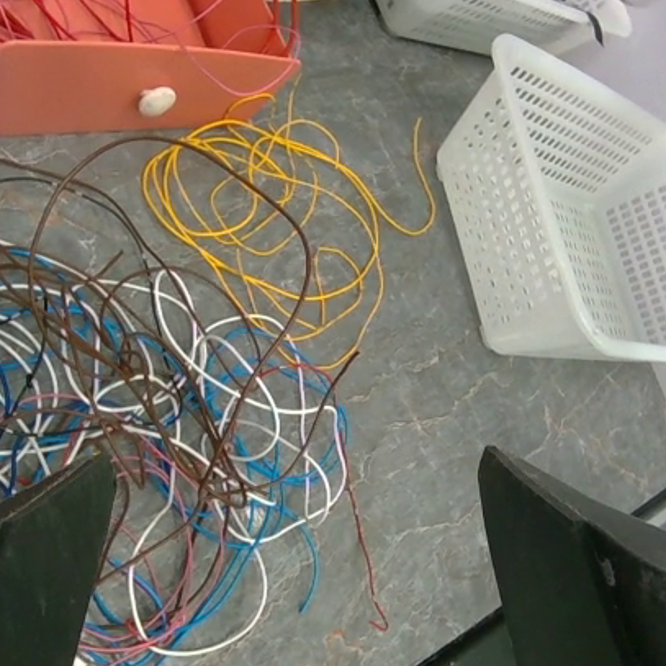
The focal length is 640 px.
Q1. left/right distance from the fingertips to the orange box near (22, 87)
Say it as you would aloud.
A1. One hundred twenty-nine millimetres to the left

Q2. Is the orange box still farther away than 100 millimetres along the line the tool tip is pointing? (Y/N)
A2. Y

